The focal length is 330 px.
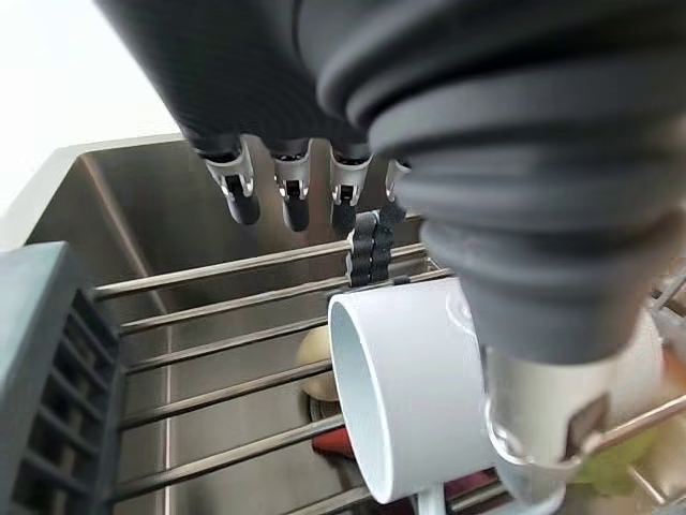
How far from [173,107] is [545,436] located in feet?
0.40

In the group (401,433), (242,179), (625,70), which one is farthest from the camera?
(242,179)

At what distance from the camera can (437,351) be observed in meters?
0.11

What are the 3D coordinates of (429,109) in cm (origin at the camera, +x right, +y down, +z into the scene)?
(1.3, -2.7, 5.5)

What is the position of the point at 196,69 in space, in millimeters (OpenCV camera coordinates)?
(-34, -46, 75)

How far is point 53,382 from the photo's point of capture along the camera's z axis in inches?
5.28

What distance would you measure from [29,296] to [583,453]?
20.3 centimetres

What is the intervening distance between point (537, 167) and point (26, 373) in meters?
0.17

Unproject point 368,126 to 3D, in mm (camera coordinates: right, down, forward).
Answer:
(4, -31, 68)

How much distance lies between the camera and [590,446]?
7.9 cm

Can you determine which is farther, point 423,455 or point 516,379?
point 423,455

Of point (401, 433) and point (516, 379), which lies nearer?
point (516, 379)

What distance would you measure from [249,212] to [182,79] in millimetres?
105

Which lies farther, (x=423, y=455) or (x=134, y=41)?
(x=423, y=455)

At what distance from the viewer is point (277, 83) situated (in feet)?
0.26

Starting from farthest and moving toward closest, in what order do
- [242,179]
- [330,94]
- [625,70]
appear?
[242,179] > [330,94] > [625,70]

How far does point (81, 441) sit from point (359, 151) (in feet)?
0.56

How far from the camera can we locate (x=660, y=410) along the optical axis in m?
0.14

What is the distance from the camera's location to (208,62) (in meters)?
0.07

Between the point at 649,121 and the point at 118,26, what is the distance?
0.09 metres

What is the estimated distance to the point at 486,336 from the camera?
7.1 cm

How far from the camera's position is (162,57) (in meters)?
0.07

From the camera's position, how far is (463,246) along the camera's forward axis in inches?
2.51
